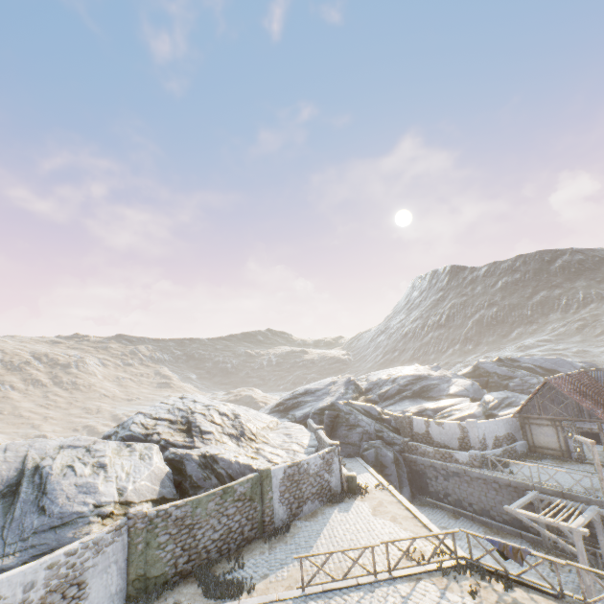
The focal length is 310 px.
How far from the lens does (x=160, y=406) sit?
26.4 m

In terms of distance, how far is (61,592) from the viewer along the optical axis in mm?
10309

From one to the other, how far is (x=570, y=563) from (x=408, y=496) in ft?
53.9

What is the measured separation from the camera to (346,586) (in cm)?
1170

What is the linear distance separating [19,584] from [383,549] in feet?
44.2

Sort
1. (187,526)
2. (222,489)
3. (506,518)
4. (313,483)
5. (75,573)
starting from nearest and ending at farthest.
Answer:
1. (75,573)
2. (187,526)
3. (222,489)
4. (313,483)
5. (506,518)

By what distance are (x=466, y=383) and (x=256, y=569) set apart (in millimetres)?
33892

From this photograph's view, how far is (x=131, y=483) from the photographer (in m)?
14.5

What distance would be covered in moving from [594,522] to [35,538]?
26.0 m

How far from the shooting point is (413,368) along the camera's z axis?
44.0 meters

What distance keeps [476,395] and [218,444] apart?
100 feet

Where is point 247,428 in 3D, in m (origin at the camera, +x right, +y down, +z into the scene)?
(-4.54, 10.73, 25.63)

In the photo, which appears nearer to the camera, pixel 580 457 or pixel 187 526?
pixel 187 526

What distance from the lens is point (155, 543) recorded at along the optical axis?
12730 mm

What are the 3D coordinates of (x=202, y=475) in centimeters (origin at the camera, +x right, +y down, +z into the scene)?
(-560, 988, 1725)

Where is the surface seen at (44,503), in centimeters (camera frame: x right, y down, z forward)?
(-1054, 834, 1252)

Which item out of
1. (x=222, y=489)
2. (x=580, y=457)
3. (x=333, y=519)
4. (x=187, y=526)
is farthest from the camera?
(x=580, y=457)

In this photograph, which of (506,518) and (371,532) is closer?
(371,532)

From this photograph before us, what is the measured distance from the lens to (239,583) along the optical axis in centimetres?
1218

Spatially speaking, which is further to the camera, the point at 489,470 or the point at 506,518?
the point at 489,470

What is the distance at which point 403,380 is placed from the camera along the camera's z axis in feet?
133

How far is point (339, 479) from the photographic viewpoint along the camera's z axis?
793 inches

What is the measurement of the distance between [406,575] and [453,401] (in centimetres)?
2587
